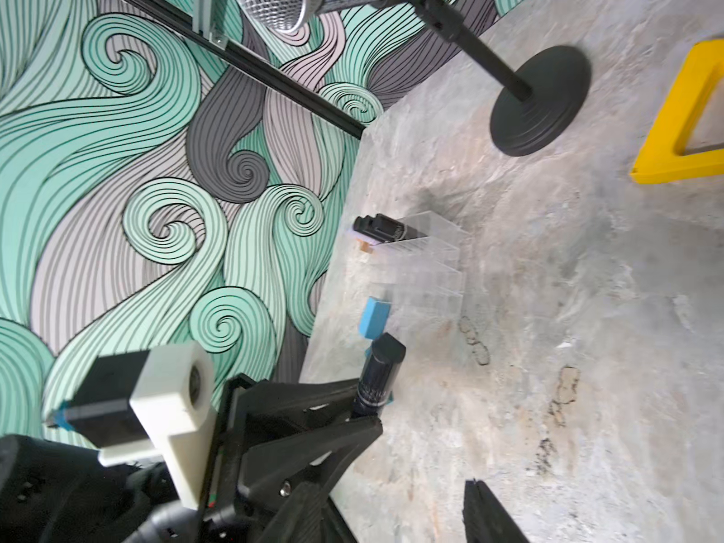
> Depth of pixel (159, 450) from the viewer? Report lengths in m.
0.154 m
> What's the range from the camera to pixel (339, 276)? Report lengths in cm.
66.3 cm
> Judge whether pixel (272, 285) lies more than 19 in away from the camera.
Yes
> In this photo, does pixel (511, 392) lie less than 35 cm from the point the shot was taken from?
Yes
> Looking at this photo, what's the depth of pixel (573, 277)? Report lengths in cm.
24.0 cm
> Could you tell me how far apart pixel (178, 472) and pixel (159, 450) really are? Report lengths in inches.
0.6 in
